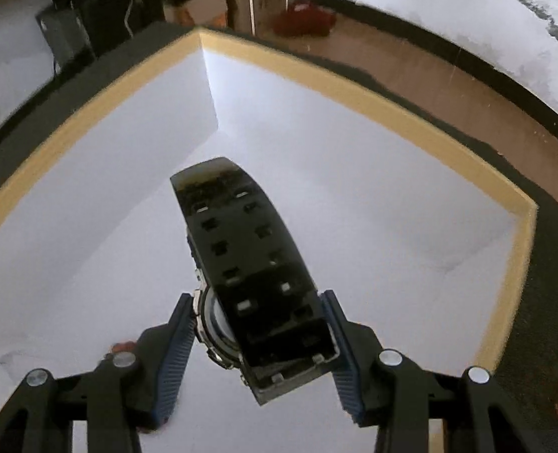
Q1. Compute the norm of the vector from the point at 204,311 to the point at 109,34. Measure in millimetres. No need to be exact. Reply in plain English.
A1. The 3D distance between the point at 204,311 and the point at 109,34 comes to 1011mm.

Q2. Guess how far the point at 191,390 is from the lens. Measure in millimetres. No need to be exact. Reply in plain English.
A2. Along the camera's viewing axis, the point at 191,390 is 180mm out.

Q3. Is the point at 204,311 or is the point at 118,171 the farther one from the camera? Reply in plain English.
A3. Out of the point at 204,311 and the point at 118,171, the one further from the camera is the point at 118,171.

